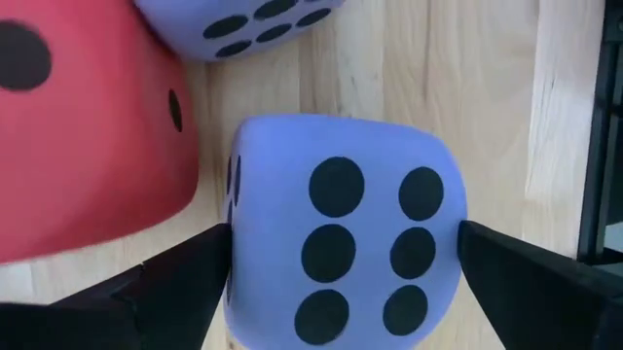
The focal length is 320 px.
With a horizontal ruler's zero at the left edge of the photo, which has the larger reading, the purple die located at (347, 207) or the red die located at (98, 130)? the purple die
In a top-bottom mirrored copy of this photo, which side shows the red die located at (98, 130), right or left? left
